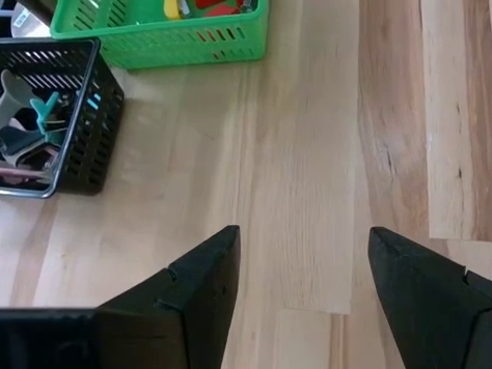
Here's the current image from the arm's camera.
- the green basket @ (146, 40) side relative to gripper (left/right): Left
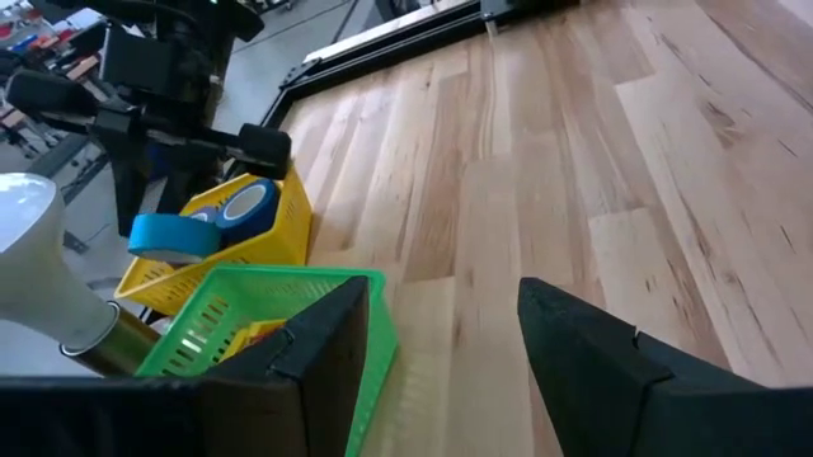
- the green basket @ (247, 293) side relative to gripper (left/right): Left
